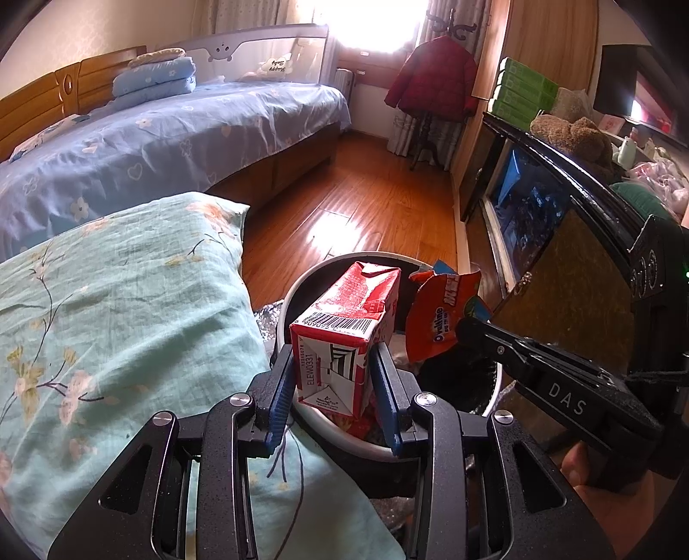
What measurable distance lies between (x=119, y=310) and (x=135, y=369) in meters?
0.060

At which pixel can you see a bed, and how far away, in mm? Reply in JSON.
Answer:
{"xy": [172, 138], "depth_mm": 464}

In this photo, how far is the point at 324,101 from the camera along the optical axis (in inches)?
44.01

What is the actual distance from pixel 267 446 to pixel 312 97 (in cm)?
135.3

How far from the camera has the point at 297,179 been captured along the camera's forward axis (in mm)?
1377

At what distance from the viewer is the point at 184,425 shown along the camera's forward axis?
6.8 centimetres

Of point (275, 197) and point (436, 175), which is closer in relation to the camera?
point (275, 197)

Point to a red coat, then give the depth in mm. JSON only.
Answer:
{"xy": [435, 78], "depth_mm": 1336}

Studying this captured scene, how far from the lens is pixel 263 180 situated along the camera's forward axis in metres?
0.946

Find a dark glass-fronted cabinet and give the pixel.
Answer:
[529,198]

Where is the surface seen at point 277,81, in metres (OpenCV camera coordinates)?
(-0.357, -1.353, 1.384)

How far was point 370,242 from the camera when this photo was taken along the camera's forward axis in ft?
3.522

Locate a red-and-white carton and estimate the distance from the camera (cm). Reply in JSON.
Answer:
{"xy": [344, 340], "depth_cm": 9.6}

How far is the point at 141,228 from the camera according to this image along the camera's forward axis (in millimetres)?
227

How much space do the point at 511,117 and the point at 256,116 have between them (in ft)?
3.776

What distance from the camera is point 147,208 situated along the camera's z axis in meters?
0.252

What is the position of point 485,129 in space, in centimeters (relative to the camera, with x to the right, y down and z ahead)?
(75.4, -75.3, 98.1)

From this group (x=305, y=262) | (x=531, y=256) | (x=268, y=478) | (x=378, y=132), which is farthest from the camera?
(x=378, y=132)

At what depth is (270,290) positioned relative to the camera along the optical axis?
82.1 centimetres

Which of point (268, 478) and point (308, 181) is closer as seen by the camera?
point (268, 478)

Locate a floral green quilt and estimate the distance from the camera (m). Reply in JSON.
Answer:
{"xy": [107, 310], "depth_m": 0.156}

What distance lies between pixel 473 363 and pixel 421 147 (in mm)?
2085
